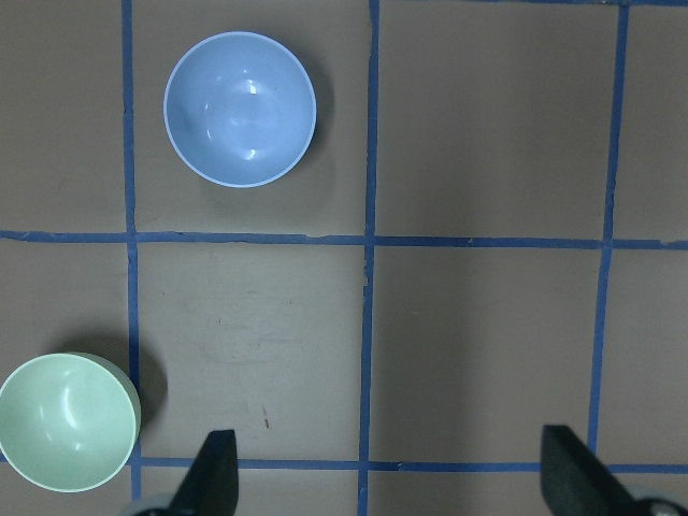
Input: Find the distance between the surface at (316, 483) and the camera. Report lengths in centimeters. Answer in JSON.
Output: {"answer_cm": 53.1}
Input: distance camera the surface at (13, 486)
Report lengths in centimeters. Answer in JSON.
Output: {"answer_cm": 53.3}
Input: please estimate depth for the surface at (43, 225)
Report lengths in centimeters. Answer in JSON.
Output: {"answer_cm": 50.5}
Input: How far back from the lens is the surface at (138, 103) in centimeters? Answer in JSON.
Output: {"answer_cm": 49.2}
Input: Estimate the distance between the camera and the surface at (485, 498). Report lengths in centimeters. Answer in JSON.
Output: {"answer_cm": 53.2}
